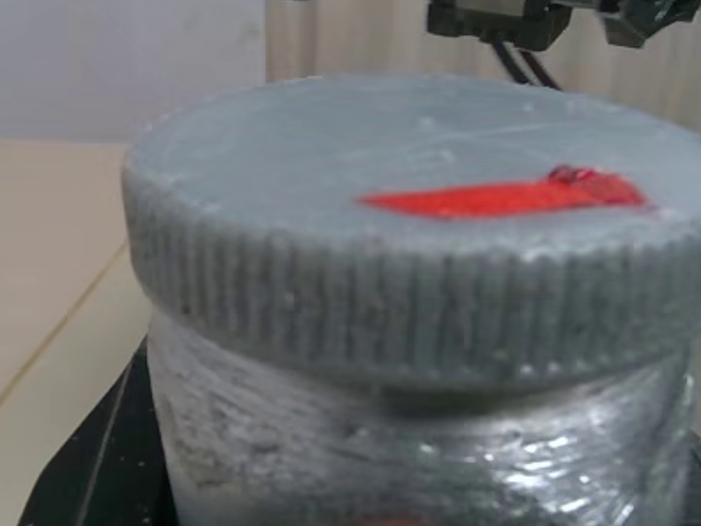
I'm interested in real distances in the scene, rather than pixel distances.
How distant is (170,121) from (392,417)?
3.4 cm

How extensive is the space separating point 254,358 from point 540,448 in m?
0.02

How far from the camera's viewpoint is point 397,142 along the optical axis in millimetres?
63

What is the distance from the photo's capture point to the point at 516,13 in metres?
0.17

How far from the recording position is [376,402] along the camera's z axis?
53 mm

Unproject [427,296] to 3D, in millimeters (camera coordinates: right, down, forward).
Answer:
(5, 2, 50)

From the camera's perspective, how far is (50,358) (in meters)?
0.34

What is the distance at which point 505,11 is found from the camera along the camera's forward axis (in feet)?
0.55

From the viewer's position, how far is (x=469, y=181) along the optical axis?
2.28 inches

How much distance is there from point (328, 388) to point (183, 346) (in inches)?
0.49

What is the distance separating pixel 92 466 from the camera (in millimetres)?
63

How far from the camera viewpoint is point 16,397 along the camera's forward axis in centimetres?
30.7

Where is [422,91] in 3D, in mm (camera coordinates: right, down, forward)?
(7, -18, 76)

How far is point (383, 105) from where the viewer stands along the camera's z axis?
0.233 ft

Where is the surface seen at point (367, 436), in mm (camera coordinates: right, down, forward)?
(1, 13, 53)
